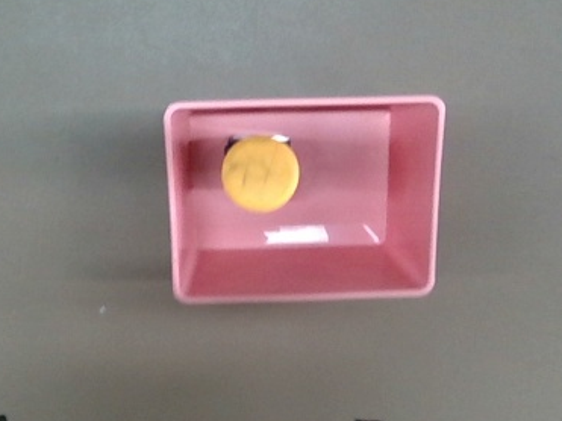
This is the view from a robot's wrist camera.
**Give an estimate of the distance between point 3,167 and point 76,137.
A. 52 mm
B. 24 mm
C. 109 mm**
A

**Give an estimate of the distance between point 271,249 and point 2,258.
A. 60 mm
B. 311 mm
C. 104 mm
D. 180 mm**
D

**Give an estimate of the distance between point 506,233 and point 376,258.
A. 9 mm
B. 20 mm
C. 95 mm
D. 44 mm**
C

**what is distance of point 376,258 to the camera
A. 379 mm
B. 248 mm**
A

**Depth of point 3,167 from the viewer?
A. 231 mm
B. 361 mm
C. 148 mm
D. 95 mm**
B

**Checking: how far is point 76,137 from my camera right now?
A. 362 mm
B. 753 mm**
A

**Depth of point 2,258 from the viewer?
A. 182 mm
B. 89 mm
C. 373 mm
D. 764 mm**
C

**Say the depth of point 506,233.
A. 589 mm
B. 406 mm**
B

